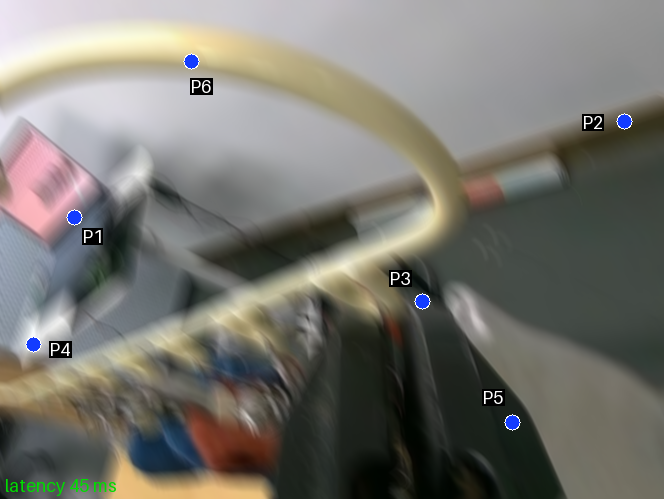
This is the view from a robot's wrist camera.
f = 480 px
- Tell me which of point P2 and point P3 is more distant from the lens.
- Point P2
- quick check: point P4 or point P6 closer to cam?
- Point P6
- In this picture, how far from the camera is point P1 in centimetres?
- Approx. 124.9 cm
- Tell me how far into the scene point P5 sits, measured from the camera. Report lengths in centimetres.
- Approx. 6.3 cm
